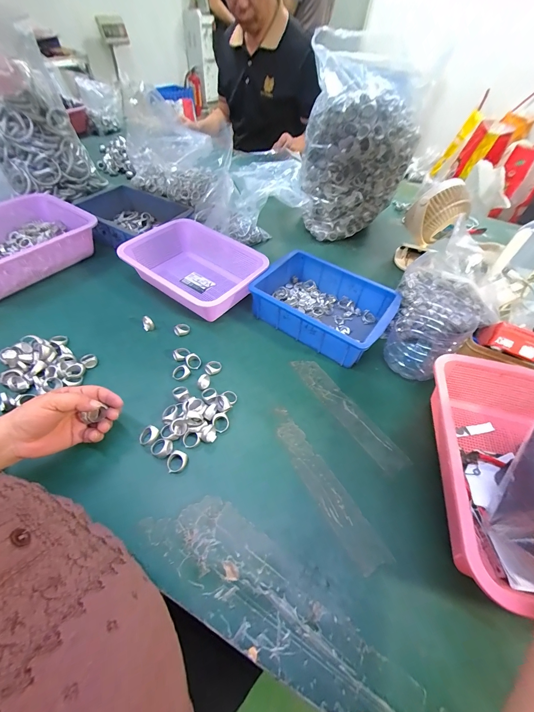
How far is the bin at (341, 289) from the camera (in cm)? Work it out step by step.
Edge pixels: (263, 272), (379, 338)
Real size ≈ 26.3 cm
Apparent size = √((379 − 263)² + (338 − 272)²) = 133 px
Focal length ≈ 280 px
Distance = focal length × real size ÷ apparent size = 280 × 26.3 ÷ 133 = 55.4 cm
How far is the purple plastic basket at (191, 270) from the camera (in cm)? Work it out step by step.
Edge pixels: (147, 231), (247, 295)
Real size ≈ 25.0 cm
Apparent size = √((247 − 147)² + (295 − 231)²) = 119 px
Distance = focal length × real size ÷ apparent size = 280 × 25.0 ÷ 119 = 58.8 cm
